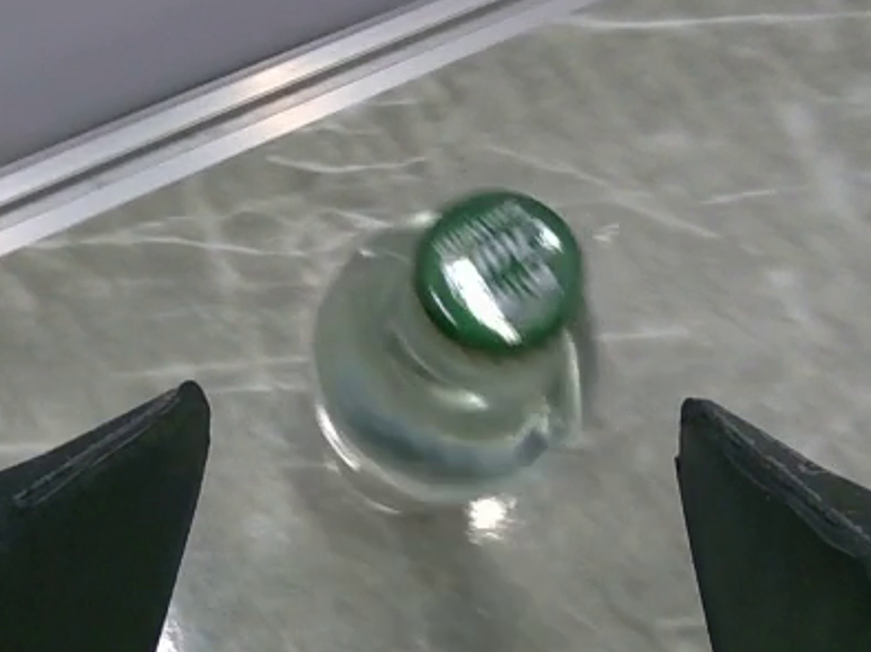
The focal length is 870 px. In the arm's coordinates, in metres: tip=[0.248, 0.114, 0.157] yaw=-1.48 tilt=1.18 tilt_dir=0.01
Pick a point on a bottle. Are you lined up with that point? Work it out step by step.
Bottle: pixel (456, 341)
Spot straight below the gripper: (440, 415)
Gap right in the image ≈ -0.001 m
Gap up in the image ≈ 0.008 m
Image right, in the arm's axes = (cos(yaw), sin(yaw)) = (cos(-1.48), sin(-1.48)) = (0.091, -0.996)
Image up, in the arm's axes = (-sin(yaw), cos(yaw)) = (0.996, 0.091)
Move = gap right × image right + gap up × image up = -0.001 × (0.091, -0.996) + 0.008 × (0.996, 0.091) = (0.008, 0.002) m
New position = tip + move = (0.248, 0.114) + (0.008, 0.002) = (0.256, 0.116) m
Length of the move = √(0.008² + 0.002²) = 0.008 m
Lined up (within 0.02 m)? 0.008 < 0.02, so yes
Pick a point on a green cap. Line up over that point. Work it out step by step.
Green cap: pixel (500, 279)
Spot straight below the gripper: (440, 415)
Gap right in the image ≈ 0.005 m
Gap up in the image ≈ 0.017 m
Image right, in the arm's axes = (cos(yaw), sin(yaw)) = (cos(-1.48), sin(-1.48)) = (0.091, -0.996)
Image up, in the arm's axes = (-sin(yaw), cos(yaw)) = (0.996, 0.091)
Move = gap right × image right + gap up × image up = 0.005 × (0.091, -0.996) + 0.017 × (0.996, 0.091) = (0.017, -0.003) m
New position = tip + move = (0.248, 0.114) + (0.017, -0.003) = (0.265, 0.111) m
Length of the move = √(0.017² + (-0.003)²) = 0.017 m
Already lined up (within 0.02 m)? 0.017 < 0.02, so yes
